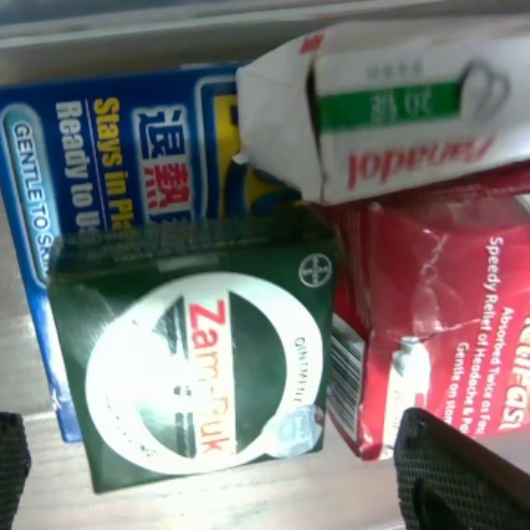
- Suppose two copies of the blue patch packet at 115,146 slid sideways at the same speed in opposite directions. Which way, right or left, is the one that exits the photo first going?
= left
- Reading the scene left to right like a line of text, which comes first, the blue patch packet at 115,146 or the red Panadol packet at 501,299?
= the blue patch packet
